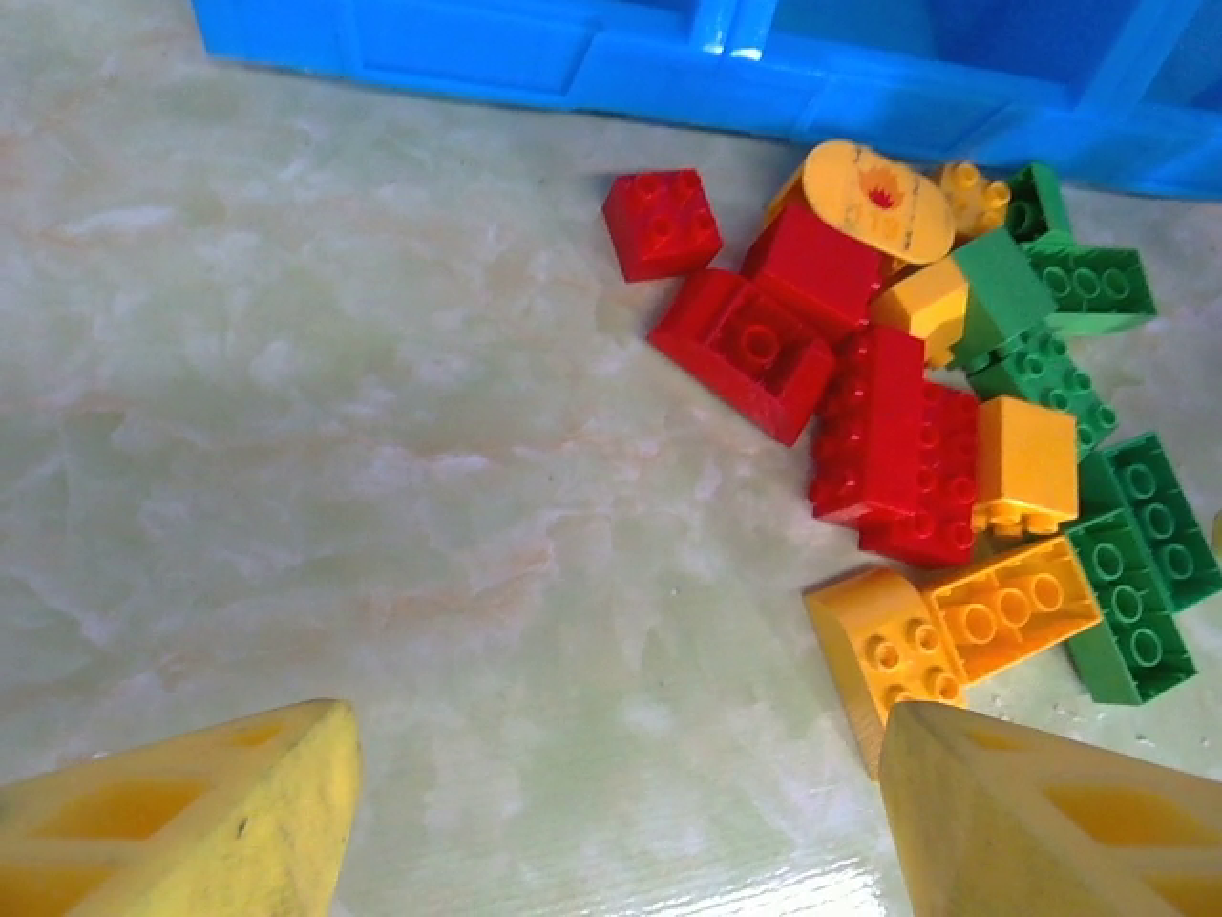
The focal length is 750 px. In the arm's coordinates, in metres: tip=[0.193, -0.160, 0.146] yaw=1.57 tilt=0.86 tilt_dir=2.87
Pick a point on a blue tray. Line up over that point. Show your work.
Blue tray: pixel (1100, 90)
Going straight down, the gripper lands at: (479, 694)
Error right in the image ~ 0.200 m
Error up in the image ~ 0.211 m
Image right, in the arm's axes = (cos(yaw), sin(yaw)) = (cos(1.57), sin(1.57)) = (0.001, 1.000)
Image up, in the arm's axes = (-sin(yaw), cos(yaw)) = (-1.000, 0.001)
Move = error right * image right + error up * image up = 0.200 * (0.001, 1.000) + 0.211 * (-1.000, 0.001) = (-0.211, 0.200) m
Goal = tip + move = (0.193, -0.160) + (-0.211, 0.200) = (-0.018, 0.040) m
Length of the move = sqrt((-0.211)**2 + 0.200**2) = 0.291 m
Lined up before the move (within 0.02 m)? 0.291 >= 0.02, so no
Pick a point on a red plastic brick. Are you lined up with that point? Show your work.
Red plastic brick: pixel (659, 214)
Going straight down, the gripper lands at: (479, 694)
Error right in the image ~ 0.046 m
Error up in the image ~ 0.155 m
Image right, in the arm's axes = (cos(yaw), sin(yaw)) = (cos(1.57), sin(1.57)) = (0.001, 1.000)
Image up, in the arm's axes = (-sin(yaw), cos(yaw)) = (-1.000, 0.001)
Move = error right * image right + error up * image up = 0.046 * (0.001, 1.000) + 0.155 * (-1.000, 0.001) = (-0.155, 0.046) m
Goal = tip + move = (0.193, -0.160) + (-0.155, 0.046) = (0.038, -0.114) m
Length of the move = sqrt((-0.155)**2 + 0.046**2) = 0.162 m
Lined up (within 0.02 m)? 0.162 >= 0.02, so no
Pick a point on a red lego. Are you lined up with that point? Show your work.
Red lego: pixel (821, 272)
Going straight down, the gripper lands at: (479, 694)
Error right in the image ~ 0.101 m
Error up in the image ~ 0.138 m
Image right, in the arm's axes = (cos(yaw), sin(yaw)) = (cos(1.57), sin(1.57)) = (0.001, 1.000)
Image up, in the arm's axes = (-sin(yaw), cos(yaw)) = (-1.000, 0.001)
Move = error right * image right + error up * image up = 0.101 * (0.001, 1.000) + 0.138 * (-1.000, 0.001) = (-0.138, 0.101) m
Goal = tip + move = (0.193, -0.160) + (-0.138, 0.101) = (0.055, -0.059) m
Length of the move = sqrt((-0.138)**2 + 0.101**2) = 0.171 m
Lined up (within 0.02 m)? 0.171 >= 0.02, so no
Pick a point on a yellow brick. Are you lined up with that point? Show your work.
Yellow brick: pixel (1028, 440)
Going straight down, the gripper lands at: (479, 694)
Error right in the image ~ 0.179 m
Error up in the image ~ 0.087 m
Image right, in the arm's axes = (cos(yaw), sin(yaw)) = (cos(1.57), sin(1.57)) = (0.001, 1.000)
Image up, in the arm's axes = (-sin(yaw), cos(yaw)) = (-1.000, 0.001)
Move = error right * image right + error up * image up = 0.179 * (0.001, 1.000) + 0.087 * (-1.000, 0.001) = (-0.087, 0.179) m
Goal = tip + move = (0.193, -0.160) + (-0.087, 0.179) = (0.106, 0.019) m
Length of the move = sqrt((-0.087)**2 + 0.179**2) = 0.199 m
Lined up (within 0.02 m)? 0.199 >= 0.02, so no
